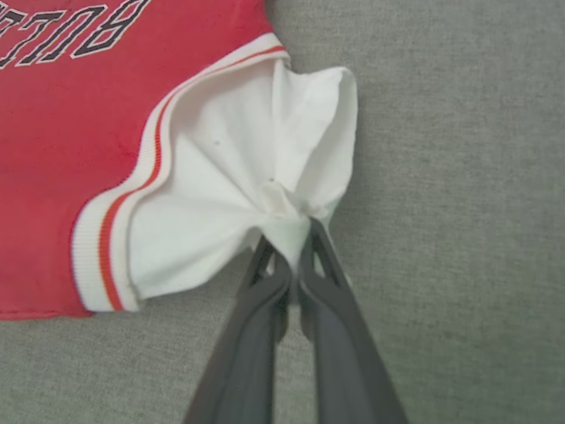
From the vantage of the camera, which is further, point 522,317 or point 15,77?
point 15,77

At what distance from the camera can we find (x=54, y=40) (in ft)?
0.743

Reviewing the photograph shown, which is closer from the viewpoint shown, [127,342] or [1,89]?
[127,342]

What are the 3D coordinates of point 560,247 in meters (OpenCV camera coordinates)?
(0.100, 0.013, 0.131)

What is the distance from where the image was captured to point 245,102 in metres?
0.155

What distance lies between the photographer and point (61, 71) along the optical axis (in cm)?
21.0

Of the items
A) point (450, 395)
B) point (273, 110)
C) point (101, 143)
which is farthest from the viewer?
point (101, 143)

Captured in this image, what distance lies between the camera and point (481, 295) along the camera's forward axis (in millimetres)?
132

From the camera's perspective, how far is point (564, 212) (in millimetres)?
135

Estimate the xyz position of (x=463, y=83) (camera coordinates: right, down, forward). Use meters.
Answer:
(0.080, -0.057, 0.162)

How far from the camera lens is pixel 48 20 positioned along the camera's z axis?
241mm

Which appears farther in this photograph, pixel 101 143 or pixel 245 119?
pixel 101 143

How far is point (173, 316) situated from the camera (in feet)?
0.502

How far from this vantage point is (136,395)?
14.7cm

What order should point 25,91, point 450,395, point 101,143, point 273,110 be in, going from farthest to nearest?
point 25,91, point 101,143, point 273,110, point 450,395

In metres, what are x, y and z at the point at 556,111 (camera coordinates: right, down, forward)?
(0.113, -0.042, 0.149)

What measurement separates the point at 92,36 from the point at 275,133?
15.1 cm

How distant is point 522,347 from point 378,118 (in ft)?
0.340

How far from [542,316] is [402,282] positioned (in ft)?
0.157

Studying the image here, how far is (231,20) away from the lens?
0.194 m

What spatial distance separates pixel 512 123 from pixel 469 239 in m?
0.054

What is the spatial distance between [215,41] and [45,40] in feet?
0.401

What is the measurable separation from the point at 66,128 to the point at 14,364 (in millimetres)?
113
